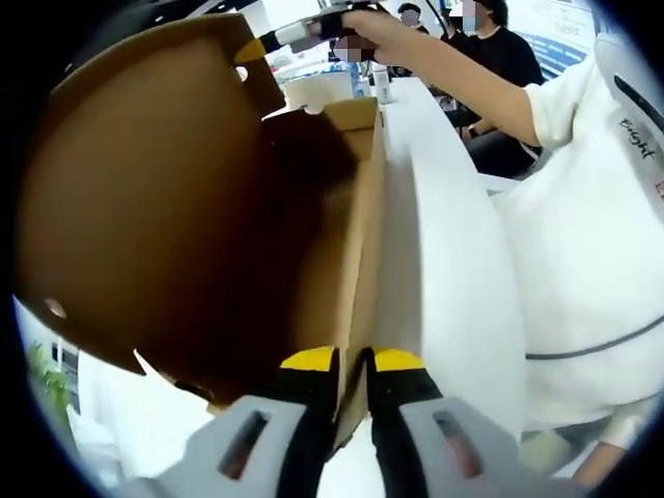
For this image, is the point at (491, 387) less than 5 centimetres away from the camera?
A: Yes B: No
B: No
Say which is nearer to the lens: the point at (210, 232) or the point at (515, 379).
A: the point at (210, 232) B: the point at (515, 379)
B: the point at (515, 379)
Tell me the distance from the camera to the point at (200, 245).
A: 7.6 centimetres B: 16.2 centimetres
B: 16.2 centimetres
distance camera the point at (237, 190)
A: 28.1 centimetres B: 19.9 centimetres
B: 19.9 centimetres
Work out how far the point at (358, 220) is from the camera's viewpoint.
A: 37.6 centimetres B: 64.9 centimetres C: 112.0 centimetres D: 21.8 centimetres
D: 21.8 centimetres
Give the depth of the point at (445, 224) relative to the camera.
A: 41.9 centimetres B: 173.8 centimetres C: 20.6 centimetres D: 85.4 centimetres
C: 20.6 centimetres
